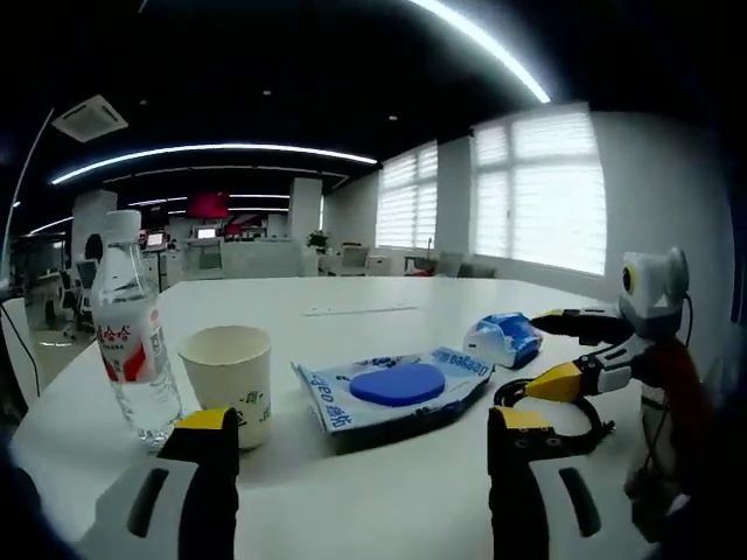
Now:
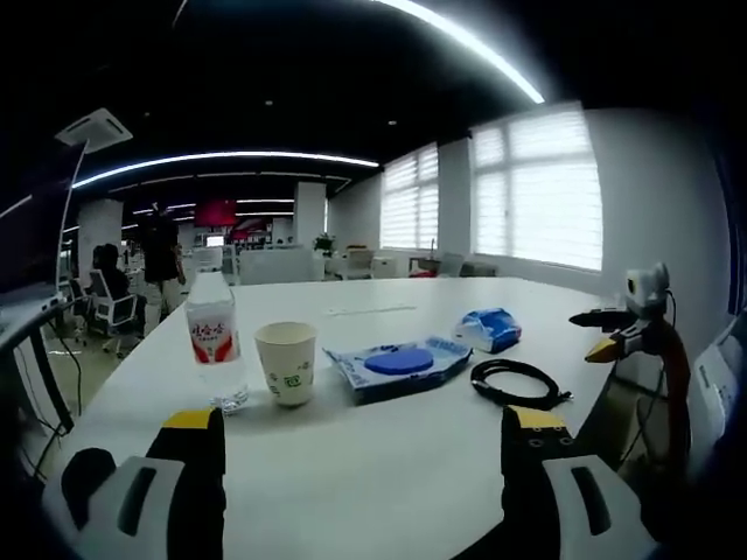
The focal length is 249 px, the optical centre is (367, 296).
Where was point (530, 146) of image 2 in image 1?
[534, 146]
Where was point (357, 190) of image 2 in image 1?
[354, 187]
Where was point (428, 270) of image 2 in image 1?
[425, 270]
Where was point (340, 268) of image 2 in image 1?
[333, 266]
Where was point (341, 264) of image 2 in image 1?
[335, 261]
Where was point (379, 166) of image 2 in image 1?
[378, 163]
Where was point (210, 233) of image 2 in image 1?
[202, 226]
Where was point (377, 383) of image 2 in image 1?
[365, 423]
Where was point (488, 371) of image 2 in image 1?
[516, 395]
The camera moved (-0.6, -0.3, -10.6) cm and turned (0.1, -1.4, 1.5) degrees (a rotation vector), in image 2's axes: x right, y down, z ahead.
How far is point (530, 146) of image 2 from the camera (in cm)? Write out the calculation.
Same point in image 1: (534, 146)
Lens distortion: too large to triangulate
Estimated depth ~ 189.2 cm
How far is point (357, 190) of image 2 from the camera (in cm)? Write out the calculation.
Same point in image 1: (354, 187)
Lens distortion: too large to triangulate
Estimated depth ~ 572.7 cm
